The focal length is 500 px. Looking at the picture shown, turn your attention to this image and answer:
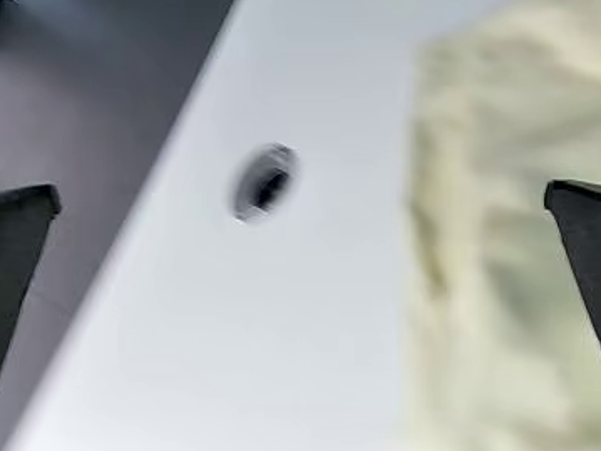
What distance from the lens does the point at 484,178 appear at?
261mm

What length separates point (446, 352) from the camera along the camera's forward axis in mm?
237

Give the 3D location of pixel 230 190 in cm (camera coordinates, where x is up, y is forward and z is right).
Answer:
(2.9, 41.0, -5.6)

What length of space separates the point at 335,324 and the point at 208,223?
0.533ft

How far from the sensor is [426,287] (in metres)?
0.259

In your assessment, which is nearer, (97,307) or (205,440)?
(205,440)

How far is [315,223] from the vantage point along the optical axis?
334mm

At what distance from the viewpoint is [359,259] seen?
297 mm

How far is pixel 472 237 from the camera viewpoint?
0.252 m

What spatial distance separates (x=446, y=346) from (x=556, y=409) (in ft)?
0.178

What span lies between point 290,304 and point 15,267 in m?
0.233

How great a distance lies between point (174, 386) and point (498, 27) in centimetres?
31.3

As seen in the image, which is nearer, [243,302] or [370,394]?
[370,394]

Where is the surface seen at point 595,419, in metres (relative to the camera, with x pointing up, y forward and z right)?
(-0.072, 0.187, 0.110)

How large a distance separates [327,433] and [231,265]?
5.77 inches

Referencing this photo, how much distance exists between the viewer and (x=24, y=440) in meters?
0.443

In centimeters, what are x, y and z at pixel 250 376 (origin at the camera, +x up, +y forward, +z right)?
(-9.0, 31.4, -2.9)

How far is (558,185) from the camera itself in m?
0.094

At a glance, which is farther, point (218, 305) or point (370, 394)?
point (218, 305)

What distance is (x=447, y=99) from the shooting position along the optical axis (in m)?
0.302

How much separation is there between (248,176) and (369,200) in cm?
12.6
